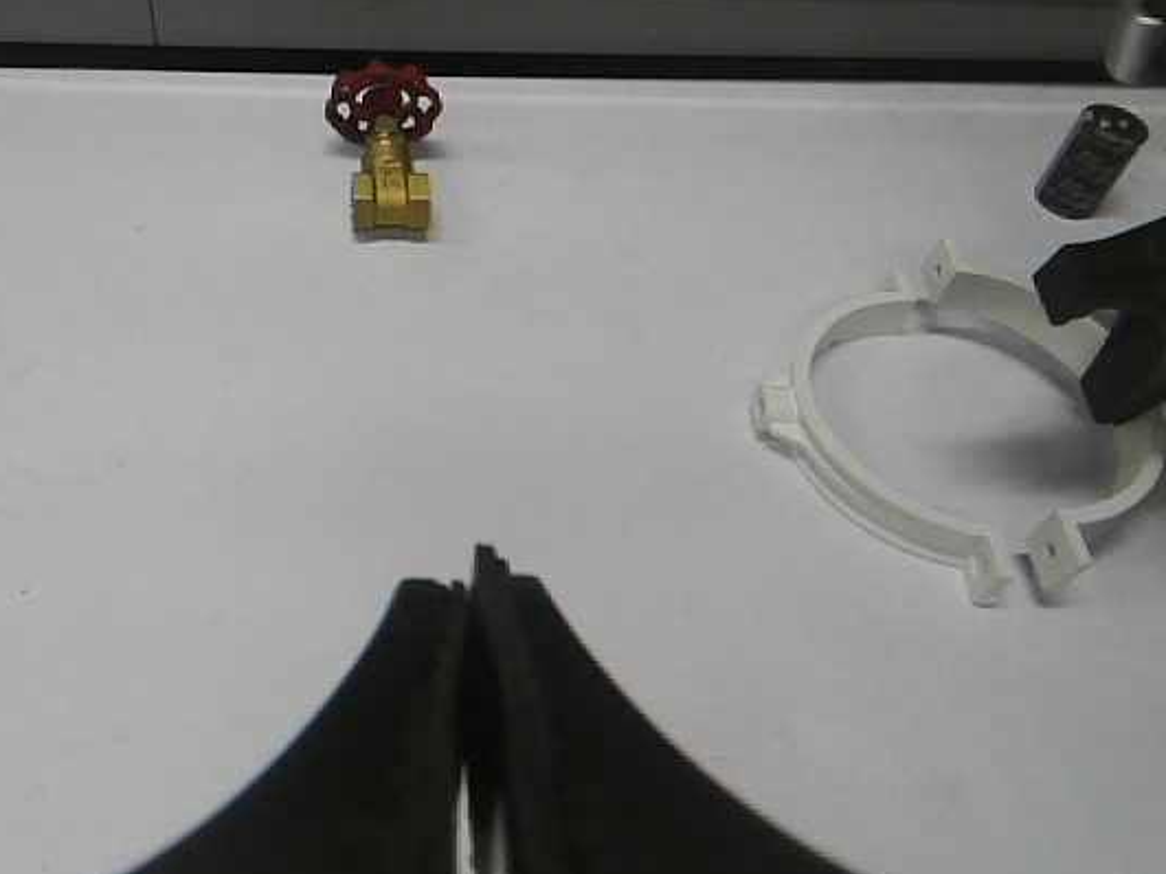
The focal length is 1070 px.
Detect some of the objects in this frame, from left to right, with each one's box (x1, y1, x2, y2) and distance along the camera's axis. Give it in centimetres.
1. brass valve with red handle: [325, 59, 441, 231]; 48.1 cm
2. white plastic ring: [751, 242, 1166, 606]; 40.3 cm

